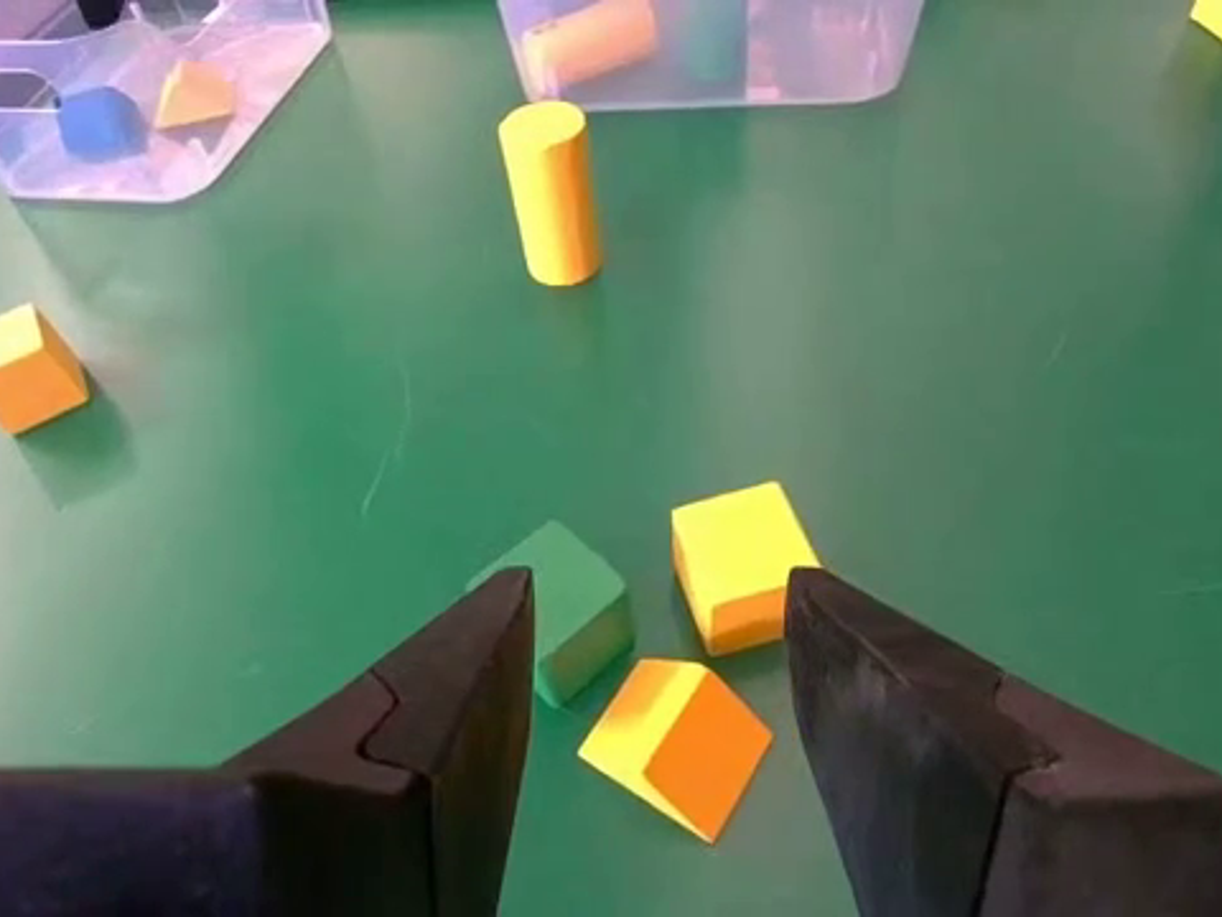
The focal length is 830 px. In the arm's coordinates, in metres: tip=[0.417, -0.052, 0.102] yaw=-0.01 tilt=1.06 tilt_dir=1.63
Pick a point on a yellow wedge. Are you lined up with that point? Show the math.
Yellow wedge: pixel (678, 742)
Spot straight below the gripper: (694, 851)
Offset right in the image ≈ -0.002 m
Offset up in the image ≈ 0.018 m
Image right, in the arm's axes = (cos(yaw), sin(yaw)) = (cos(-0.01), sin(-0.01)) = (1.000, -0.010)
Image up, in the arm's axes = (-sin(yaw), cos(yaw)) = (0.010, 1.000)
Move = offset right × image right + offset up × image up = -0.002 × (1.000, -0.010) + 0.018 × (0.010, 1.000) = (-0.002, 0.018) m
Target = tip + move = (0.417, -0.052) + (-0.002, 0.018) = (0.415, -0.034) m
Distance to move = √((-0.002)² + 0.018²) = 0.018 m
Lined up (within 0.02 m)? 0.018 < 0.02, so yes
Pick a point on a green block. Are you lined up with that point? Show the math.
Green block: pixel (568, 607)
Spot straight below the gripper: (694, 851)
Offset right in the image ≈ -0.026 m
Offset up in the image ≈ 0.047 m
Image right, in the arm's axes = (cos(yaw), sin(yaw)) = (cos(-0.01), sin(-0.01)) = (1.000, -0.010)
Image up, in the arm's axes = (-sin(yaw), cos(yaw)) = (0.010, 1.000)
Move = offset right × image right + offset up × image up = -0.026 × (1.000, -0.010) + 0.047 × (0.010, 1.000) = (-0.026, 0.047) m
Target = tip + move = (0.417, -0.052) + (-0.026, 0.047) = (0.391, -0.005) m
Distance to move = √((-0.026)² + 0.047²) = 0.054 m
Lined up (within 0.02 m)? 0.054 ≥ 0.02, so no
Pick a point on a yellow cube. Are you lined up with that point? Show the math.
Yellow cube: pixel (742, 561)
Spot straight below the gripper: (694, 851)
Offset right in the image ≈ 0.016 m
Offset up in the image ≈ 0.056 m
Image right, in the arm's axes = (cos(yaw), sin(yaw)) = (cos(-0.01), sin(-0.01)) = (1.000, -0.010)
Image up, in the arm's axes = (-sin(yaw), cos(yaw)) = (0.010, 1.000)
Move = offset right × image right + offset up × image up = 0.016 × (1.000, -0.010) + 0.056 × (0.010, 1.000) = (0.017, 0.056) m
Target = tip + move = (0.417, -0.052) + (0.017, 0.056) = (0.434, 0.004) m
Distance to move = √(0.017² + 0.056²) = 0.059 m
Lined up (within 0.02 m)? 0.059 ≥ 0.02, so no
